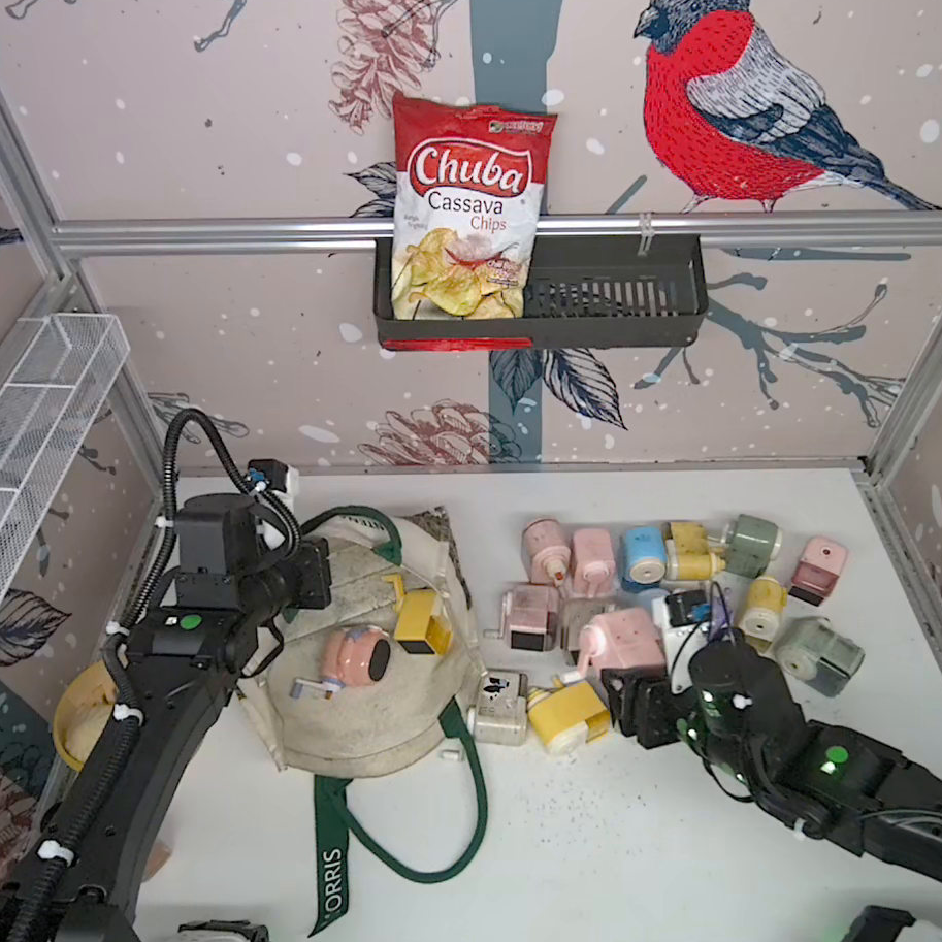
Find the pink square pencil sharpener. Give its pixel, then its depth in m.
(819, 565), 1.024 m
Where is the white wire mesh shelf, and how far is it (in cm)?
(21, 437), 84.1 cm
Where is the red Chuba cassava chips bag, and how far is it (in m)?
(463, 250), 0.878 m
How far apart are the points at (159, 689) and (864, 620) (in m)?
0.922
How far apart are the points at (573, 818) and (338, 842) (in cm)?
27.0
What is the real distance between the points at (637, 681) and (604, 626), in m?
0.090
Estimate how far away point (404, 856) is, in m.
0.841
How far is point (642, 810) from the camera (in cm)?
87.8
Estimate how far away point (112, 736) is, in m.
0.493
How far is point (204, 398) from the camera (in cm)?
117.7
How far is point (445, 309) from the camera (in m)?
0.883
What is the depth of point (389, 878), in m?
0.827
